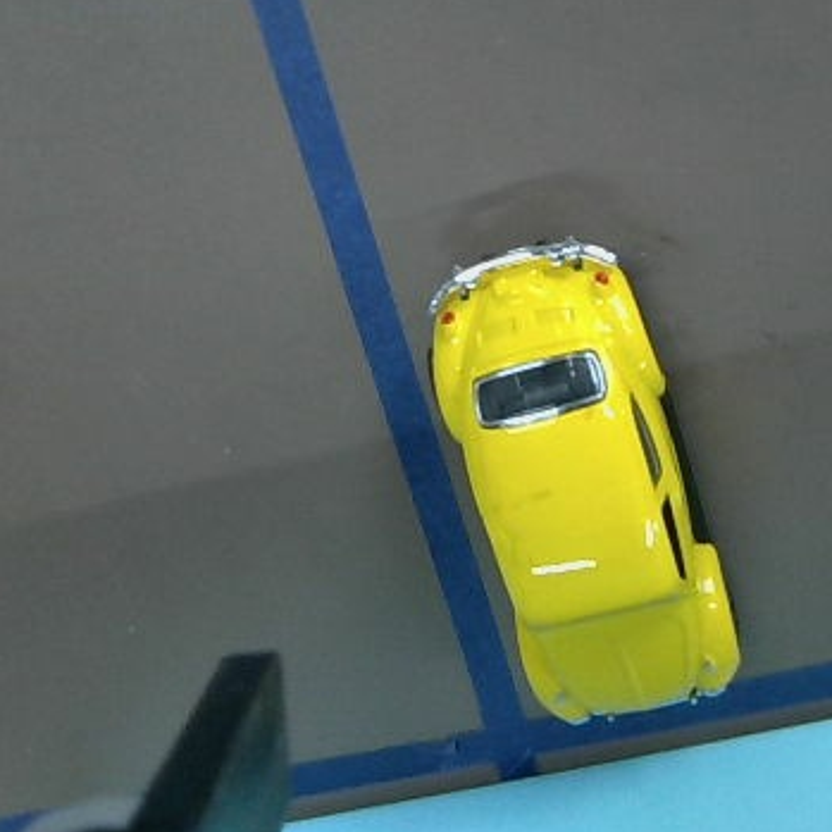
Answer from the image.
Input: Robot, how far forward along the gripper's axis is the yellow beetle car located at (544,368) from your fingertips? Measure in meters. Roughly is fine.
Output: 0.05
